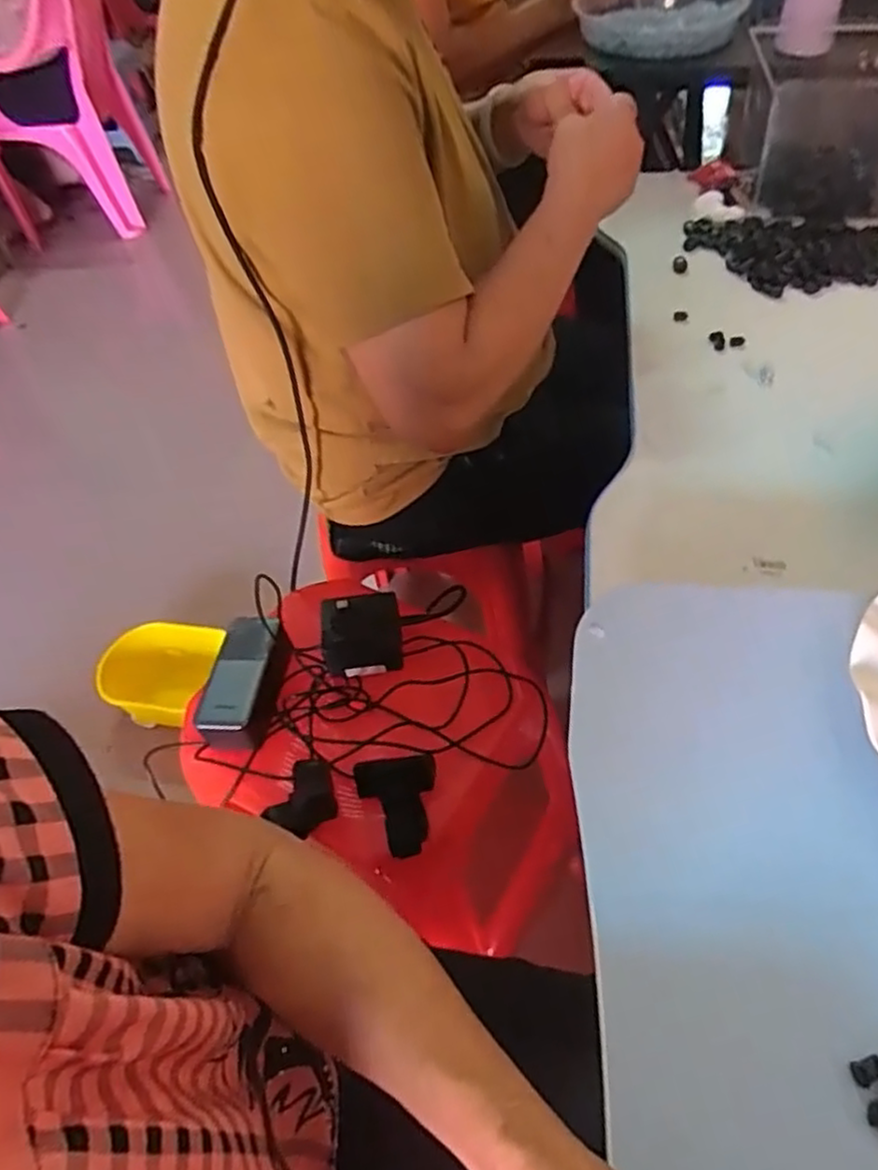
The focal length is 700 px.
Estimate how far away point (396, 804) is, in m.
0.62
